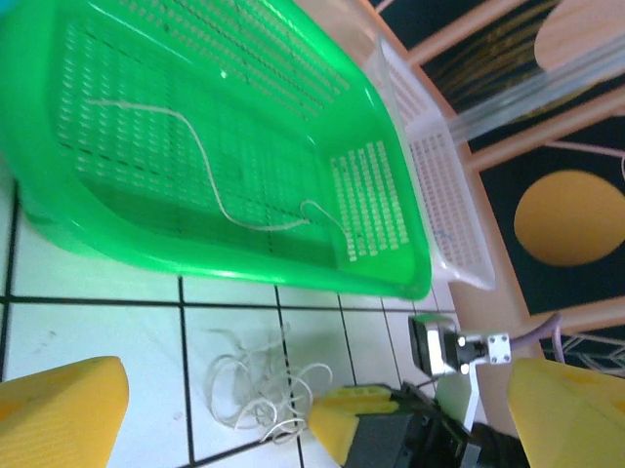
- depth at the point at 41,292: 7.9 in.
- the point at 152,182 vs the point at 323,117 closest: The point at 152,182.
- camera distance the point at 488,257 minus the point at 264,297: 10.7 in.
- lens-to-point at 101,192 distance: 9.6 in.
- the point at 603,62 range from camera: 27.2 in.
